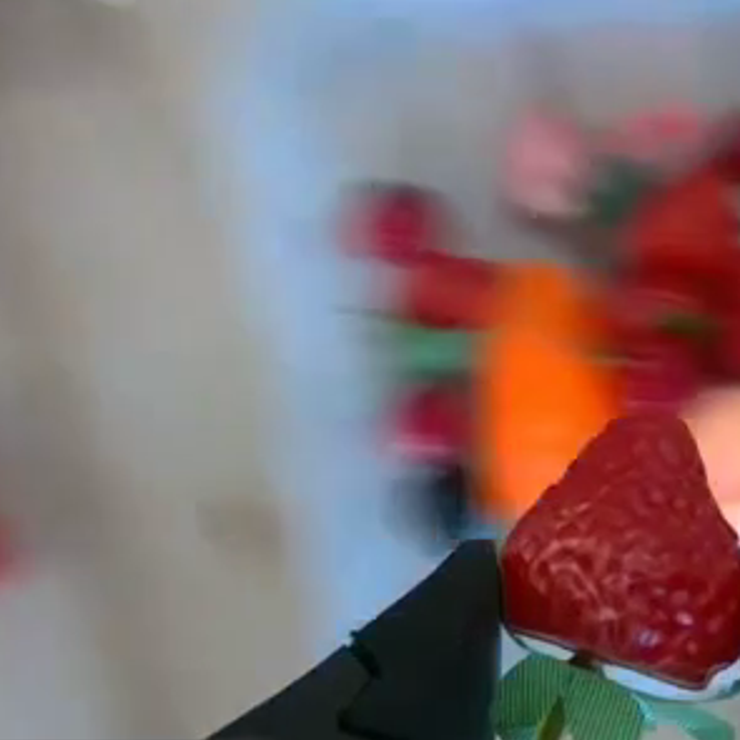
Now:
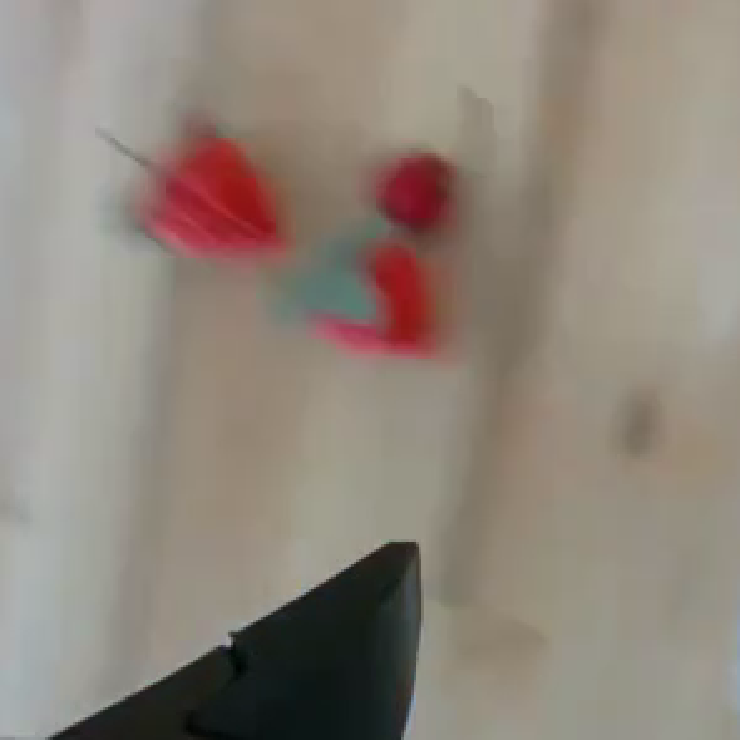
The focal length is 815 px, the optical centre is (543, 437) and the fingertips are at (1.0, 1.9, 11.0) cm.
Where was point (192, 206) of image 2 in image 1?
out of view
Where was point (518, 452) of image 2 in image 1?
[139, 611]
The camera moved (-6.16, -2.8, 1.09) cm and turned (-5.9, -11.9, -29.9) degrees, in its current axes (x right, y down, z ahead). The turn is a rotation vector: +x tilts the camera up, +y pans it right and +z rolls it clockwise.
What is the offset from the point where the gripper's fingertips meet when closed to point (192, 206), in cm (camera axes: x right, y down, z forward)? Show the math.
Same point in image 1: out of view, so can't triangulate
Depth ~ 21.9 cm
Right of the camera = (x - centre x) * depth / focal length = (192 - 543) * 21.9 / 815 = -9.4 cm
Down from the camera = (y - centre y) * depth / focal length = (206 - 437) * 21.9 / 815 = -6.2 cm
Offset = (right, down, depth) - fingertips = (-9.4, -6.2, 21.9) - (1.0, 1.9, 11.0) = (-10.4, -8.1, 10.9) cm
Is that point where the fingertips would close? no
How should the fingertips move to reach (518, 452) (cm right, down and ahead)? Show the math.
Same point in image 1: (139, 611)
Lens distortion: small
With the camera's turn undone = (139, 611) rotated by (5.9, 11.9, 29.9) degrees = (319, 354)
Shift in x = 319 - 518 = -199 px
Pixels from centre = 319 - 543 = -224 px
Depth = (focal length * move right - pixels from centre * move ahead) / shift = (815 * (-6.16) - (-224) * 1.09) / (-199) = (-5020.4 - (-244.16)) / (-199) = -4776.24 / (-199) = 24.0 cm
Right of the camera = (x - centre x) * depth / focal length = (518 - 543) * 24.0 / 815 = -0.7 cm
Down from the camera = (y - centre y) * depth / focal length = (452 - 437) * 24.0 / 815 = 0.4 cm
Offset = (right, down, depth) - fingertips = (-0.7, 0.4, 24.0) - (1.0, 1.9, 11.0) = (-1.7, -1.5, 13.0) cm
Is that point where the fingertips would close? no
